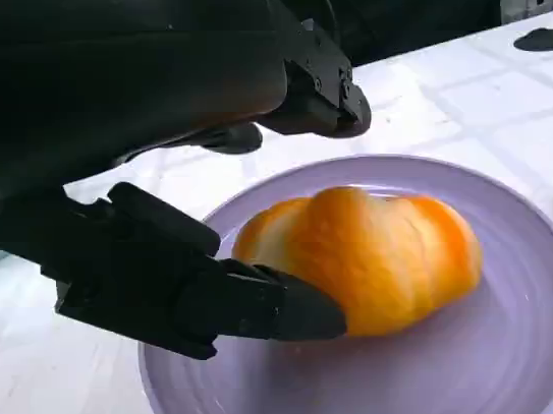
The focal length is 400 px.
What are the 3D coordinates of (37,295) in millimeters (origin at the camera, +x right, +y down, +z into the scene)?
(-163, 61, 277)

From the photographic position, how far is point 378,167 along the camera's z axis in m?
0.252

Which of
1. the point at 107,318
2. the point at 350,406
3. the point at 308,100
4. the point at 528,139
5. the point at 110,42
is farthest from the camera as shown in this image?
the point at 528,139

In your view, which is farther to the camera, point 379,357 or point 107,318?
point 379,357

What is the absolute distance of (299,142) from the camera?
1.172ft

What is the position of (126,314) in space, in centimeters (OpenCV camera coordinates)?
(-3.2, 2.4, 8.8)

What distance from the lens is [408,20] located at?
613 millimetres

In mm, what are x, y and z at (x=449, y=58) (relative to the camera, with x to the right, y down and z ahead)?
(186, -161, 424)

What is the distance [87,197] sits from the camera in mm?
379

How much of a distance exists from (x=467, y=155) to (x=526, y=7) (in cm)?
51.3

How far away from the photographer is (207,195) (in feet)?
1.065

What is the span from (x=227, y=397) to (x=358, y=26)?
1.923ft

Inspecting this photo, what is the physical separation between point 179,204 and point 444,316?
8.68 inches

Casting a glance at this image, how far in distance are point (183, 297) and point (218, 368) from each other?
10.9cm

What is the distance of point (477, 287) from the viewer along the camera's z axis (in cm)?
18.4

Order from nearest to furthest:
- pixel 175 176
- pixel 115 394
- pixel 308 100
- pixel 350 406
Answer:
pixel 308 100
pixel 350 406
pixel 115 394
pixel 175 176

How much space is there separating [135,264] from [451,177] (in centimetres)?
19.0

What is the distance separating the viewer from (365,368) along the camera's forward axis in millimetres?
168

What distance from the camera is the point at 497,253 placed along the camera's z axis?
191 millimetres

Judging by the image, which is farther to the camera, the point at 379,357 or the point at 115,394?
the point at 115,394

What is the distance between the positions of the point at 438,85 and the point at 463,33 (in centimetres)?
33.0

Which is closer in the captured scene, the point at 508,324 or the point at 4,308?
the point at 508,324

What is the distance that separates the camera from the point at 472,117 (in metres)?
0.317
